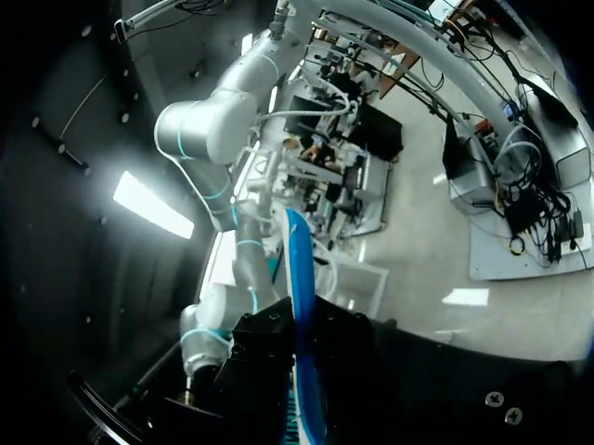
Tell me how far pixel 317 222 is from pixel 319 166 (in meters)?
1.455

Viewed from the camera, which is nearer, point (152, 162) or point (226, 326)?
point (226, 326)

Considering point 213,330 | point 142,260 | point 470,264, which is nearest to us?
point 213,330

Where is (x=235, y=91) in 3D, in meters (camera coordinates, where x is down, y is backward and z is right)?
(-0.251, -0.280, -0.123)

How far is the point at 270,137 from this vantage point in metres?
5.082

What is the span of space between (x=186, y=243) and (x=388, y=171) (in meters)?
4.456

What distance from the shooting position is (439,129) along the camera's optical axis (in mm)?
1183

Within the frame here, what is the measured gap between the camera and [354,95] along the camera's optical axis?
2931 millimetres

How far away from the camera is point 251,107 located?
0.305 m

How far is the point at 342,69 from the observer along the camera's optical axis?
9.743 feet

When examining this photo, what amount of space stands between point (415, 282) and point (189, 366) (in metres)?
1.299

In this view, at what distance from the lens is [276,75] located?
34.5 cm

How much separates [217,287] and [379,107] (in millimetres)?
3292

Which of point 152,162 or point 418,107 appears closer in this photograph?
point 418,107

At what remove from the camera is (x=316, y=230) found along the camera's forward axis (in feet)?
11.232

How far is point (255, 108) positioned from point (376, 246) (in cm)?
168.9

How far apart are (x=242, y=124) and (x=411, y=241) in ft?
4.502

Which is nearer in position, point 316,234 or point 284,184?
point 316,234

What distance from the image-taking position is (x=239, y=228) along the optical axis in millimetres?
566

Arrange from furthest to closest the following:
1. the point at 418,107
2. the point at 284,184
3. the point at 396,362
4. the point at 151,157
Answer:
the point at 284,184, the point at 151,157, the point at 418,107, the point at 396,362

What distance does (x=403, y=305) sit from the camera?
114.5cm

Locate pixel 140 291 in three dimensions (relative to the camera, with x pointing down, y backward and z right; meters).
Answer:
(1.182, -2.580, -3.014)

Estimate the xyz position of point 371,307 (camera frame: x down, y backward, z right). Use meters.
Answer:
(0.648, -1.446, 0.564)
